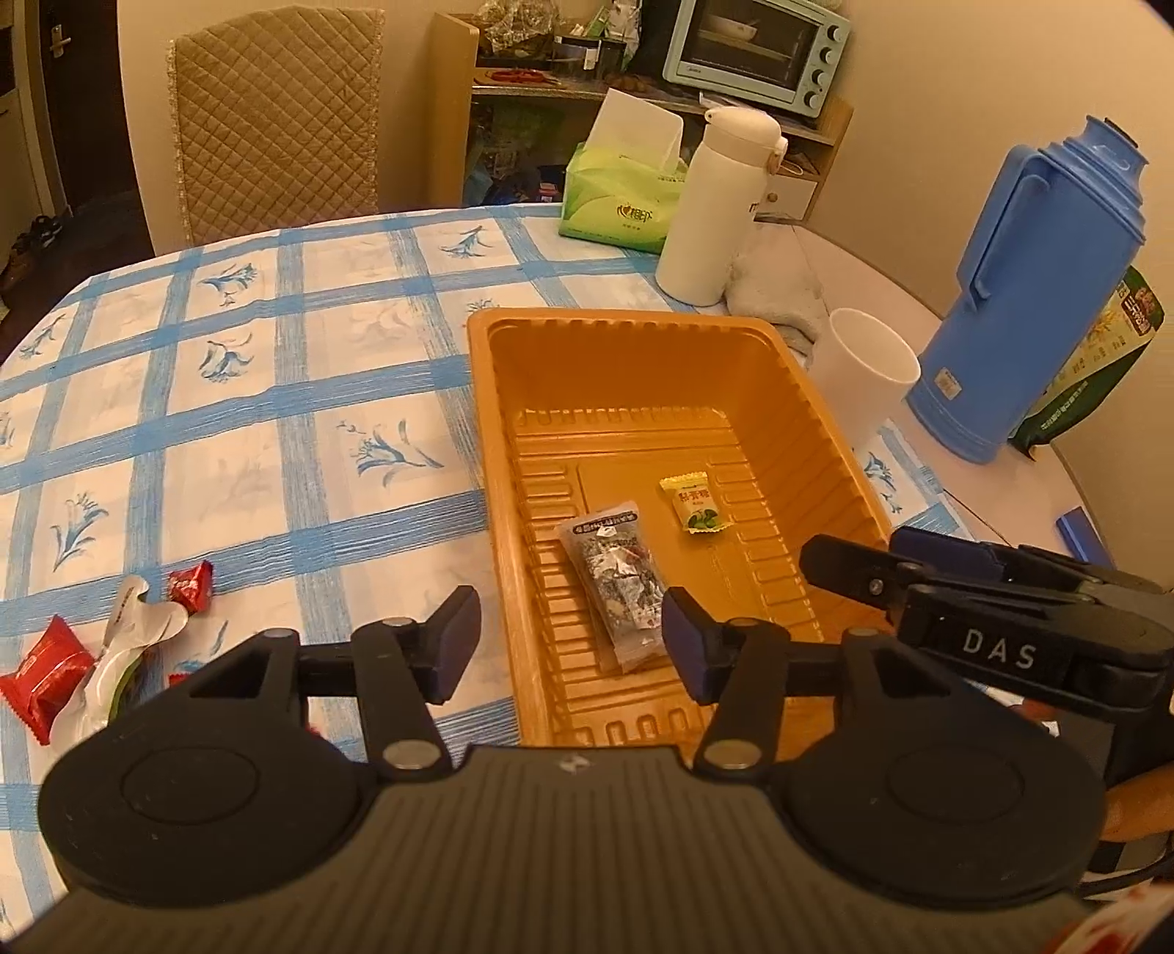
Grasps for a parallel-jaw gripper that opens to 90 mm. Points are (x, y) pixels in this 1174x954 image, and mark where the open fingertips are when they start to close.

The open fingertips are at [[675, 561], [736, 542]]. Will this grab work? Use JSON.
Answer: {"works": false, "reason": "slips"}

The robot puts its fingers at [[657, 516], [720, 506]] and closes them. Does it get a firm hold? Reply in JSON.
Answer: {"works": true}

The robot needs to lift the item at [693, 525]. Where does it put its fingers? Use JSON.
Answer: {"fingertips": [[671, 454], [712, 572]]}

